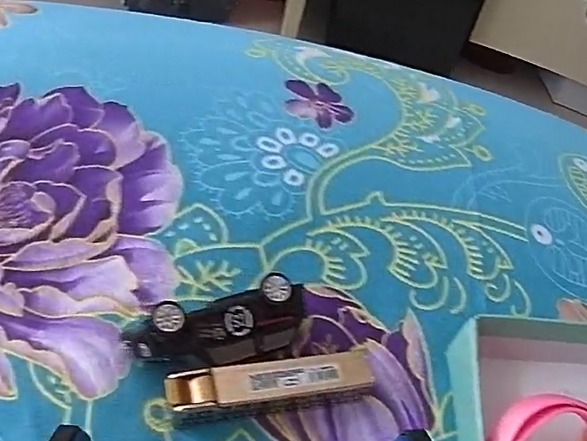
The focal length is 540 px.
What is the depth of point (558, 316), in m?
0.259
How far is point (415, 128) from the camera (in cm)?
32.1
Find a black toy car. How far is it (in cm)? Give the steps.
Location: (253, 323)
Endpoints: (130, 351), (303, 305)
Span in pixels = √((303 - 130)² + (351 - 305)²) = 179 px
True span ≈ 6.9 cm
Depth = focal length · true span / span in pixels = 540 · 6.9 / 179 = 20.8 cm
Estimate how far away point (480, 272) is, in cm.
26.7
